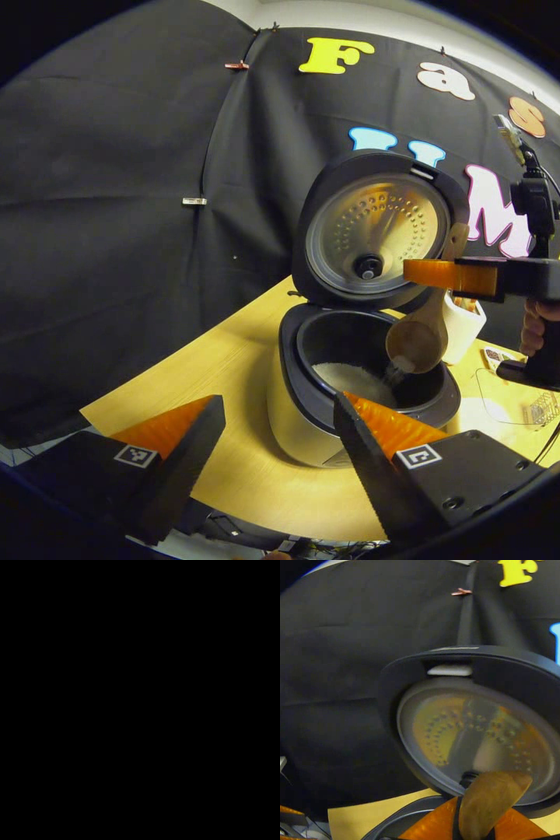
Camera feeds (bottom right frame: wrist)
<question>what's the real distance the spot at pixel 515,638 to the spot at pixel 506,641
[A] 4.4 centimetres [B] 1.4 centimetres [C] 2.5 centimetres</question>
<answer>[A] 4.4 centimetres</answer>
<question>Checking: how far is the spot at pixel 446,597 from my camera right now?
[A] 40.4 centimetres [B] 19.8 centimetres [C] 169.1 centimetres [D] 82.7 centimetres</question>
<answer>[D] 82.7 centimetres</answer>
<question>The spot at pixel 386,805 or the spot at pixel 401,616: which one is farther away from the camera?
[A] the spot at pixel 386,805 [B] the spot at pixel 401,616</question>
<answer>[B] the spot at pixel 401,616</answer>
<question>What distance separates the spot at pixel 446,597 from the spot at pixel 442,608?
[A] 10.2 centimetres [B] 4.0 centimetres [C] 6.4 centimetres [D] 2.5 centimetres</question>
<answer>[A] 10.2 centimetres</answer>
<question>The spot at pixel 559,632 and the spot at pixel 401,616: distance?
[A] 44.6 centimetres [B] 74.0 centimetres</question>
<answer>[B] 74.0 centimetres</answer>
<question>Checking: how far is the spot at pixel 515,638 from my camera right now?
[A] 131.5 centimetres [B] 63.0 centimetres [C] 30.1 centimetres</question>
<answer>[B] 63.0 centimetres</answer>
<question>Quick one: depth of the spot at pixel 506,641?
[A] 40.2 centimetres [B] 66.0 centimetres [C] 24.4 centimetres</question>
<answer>[B] 66.0 centimetres</answer>
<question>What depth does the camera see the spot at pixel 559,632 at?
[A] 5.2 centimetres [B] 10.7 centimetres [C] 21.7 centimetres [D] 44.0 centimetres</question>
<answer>[D] 44.0 centimetres</answer>
